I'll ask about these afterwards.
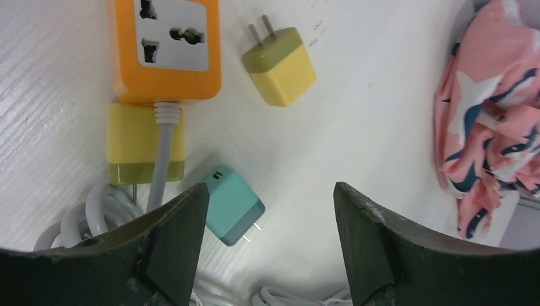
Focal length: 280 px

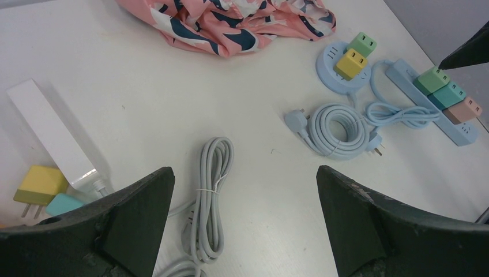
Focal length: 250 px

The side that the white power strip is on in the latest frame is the left.
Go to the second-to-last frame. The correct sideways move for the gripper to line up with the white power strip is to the left.
